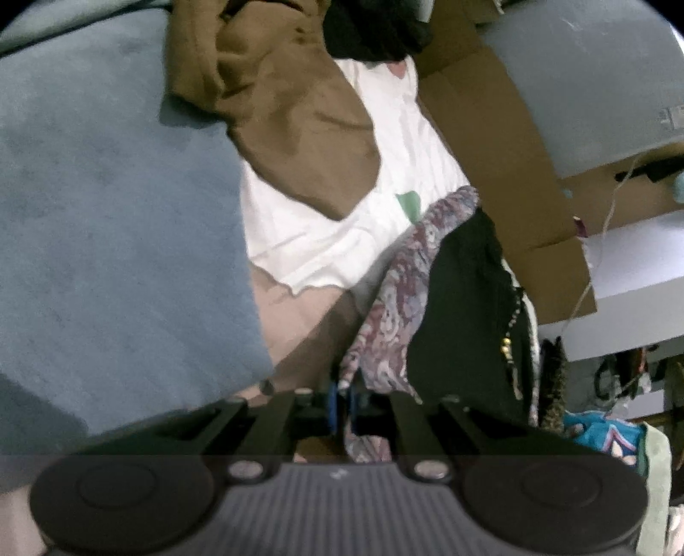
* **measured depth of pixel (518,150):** 57.7 cm
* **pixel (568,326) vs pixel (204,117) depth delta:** 57.6 cm
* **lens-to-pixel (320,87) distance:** 25.1 cm
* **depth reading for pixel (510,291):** 49.7 cm
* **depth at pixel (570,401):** 96.8 cm
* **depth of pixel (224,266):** 16.3 cm
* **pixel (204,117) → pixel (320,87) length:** 15.0 cm
